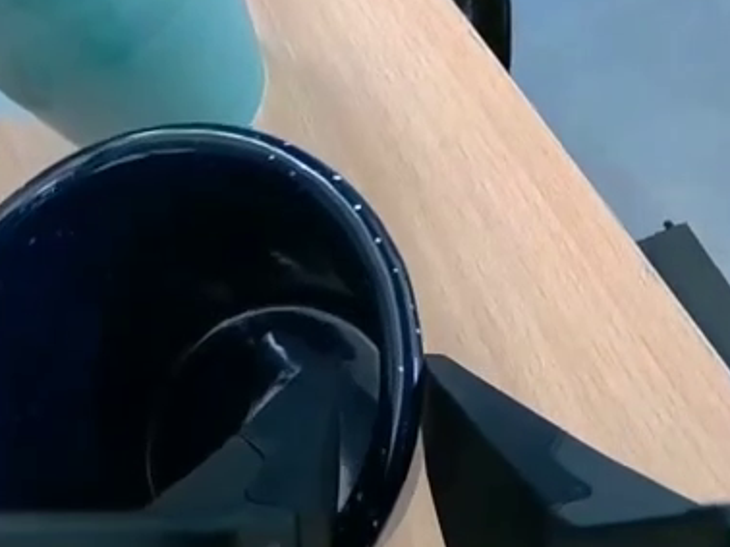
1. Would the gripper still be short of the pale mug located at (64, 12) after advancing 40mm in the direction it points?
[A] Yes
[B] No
[A] Yes
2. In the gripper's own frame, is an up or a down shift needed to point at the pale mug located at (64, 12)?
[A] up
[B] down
[A] up
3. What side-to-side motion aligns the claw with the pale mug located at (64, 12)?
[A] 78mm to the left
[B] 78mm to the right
[A] 78mm to the left
